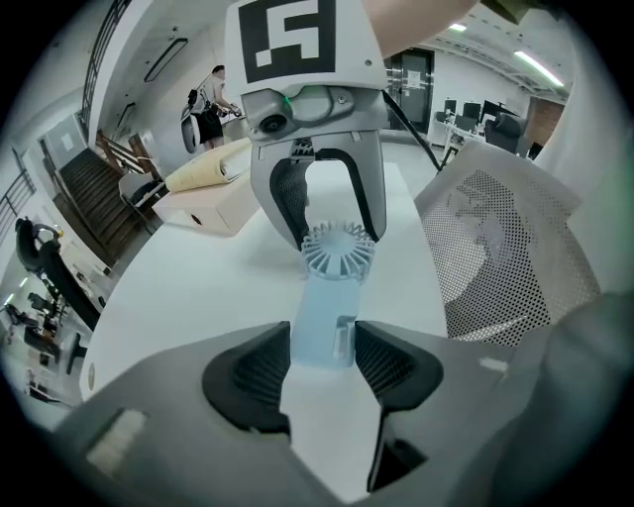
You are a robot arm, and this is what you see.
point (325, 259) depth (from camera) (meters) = 0.119
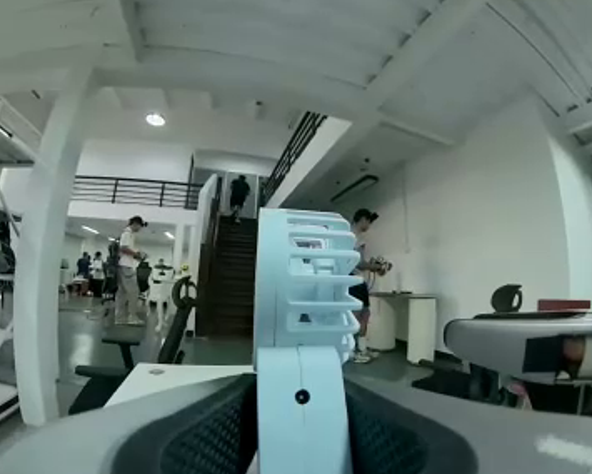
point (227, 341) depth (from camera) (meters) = 2.965
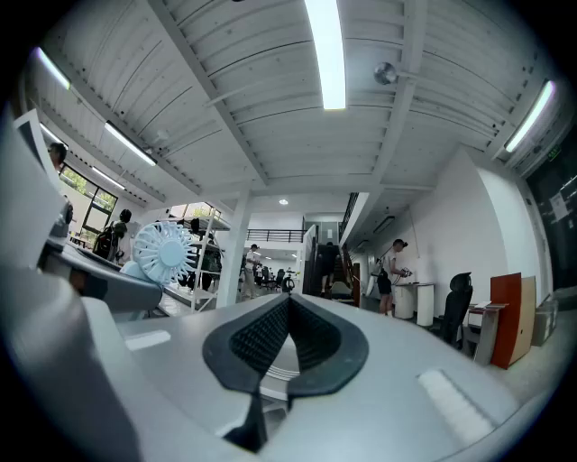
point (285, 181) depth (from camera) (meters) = 2.387
